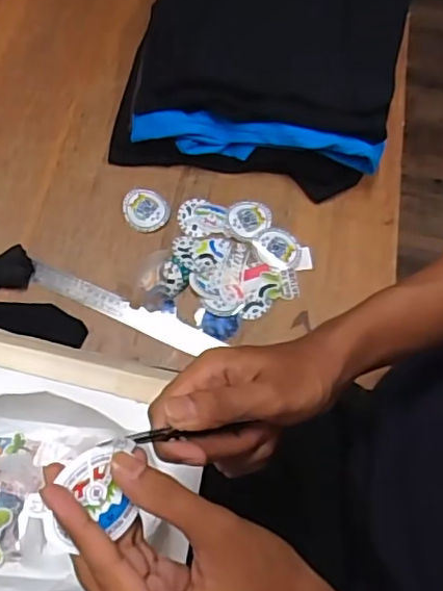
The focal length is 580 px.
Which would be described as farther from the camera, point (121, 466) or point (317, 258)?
point (317, 258)

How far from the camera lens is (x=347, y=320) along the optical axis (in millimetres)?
408

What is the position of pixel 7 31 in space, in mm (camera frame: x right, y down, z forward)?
(-332, -410, 846)

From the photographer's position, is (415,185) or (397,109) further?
(415,185)

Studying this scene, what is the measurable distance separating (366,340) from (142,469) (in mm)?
174

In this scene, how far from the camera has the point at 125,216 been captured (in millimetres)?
767

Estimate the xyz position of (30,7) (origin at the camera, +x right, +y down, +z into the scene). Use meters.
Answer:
(-0.304, -0.460, 0.869)

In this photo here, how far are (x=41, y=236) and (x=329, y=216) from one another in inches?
15.15

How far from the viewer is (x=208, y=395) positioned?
34.3cm

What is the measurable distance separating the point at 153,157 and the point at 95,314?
0.23 m

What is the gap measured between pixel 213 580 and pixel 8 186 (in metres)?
0.62

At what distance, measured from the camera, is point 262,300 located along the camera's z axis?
29.51 inches

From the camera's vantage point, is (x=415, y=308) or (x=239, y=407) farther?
(x=415, y=308)

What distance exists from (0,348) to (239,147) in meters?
0.40

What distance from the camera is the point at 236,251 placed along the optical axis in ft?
2.51

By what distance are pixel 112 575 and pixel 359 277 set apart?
1.861 ft

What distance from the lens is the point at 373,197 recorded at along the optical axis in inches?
31.57

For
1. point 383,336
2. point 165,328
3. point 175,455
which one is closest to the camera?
point 175,455

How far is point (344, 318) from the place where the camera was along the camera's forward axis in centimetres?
41.0

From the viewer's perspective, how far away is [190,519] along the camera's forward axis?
0.30m

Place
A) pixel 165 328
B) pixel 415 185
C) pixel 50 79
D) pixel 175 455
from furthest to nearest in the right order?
pixel 415 185 > pixel 50 79 > pixel 165 328 > pixel 175 455

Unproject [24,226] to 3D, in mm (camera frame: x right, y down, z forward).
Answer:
(-261, -92, 748)

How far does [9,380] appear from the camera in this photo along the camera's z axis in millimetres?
530
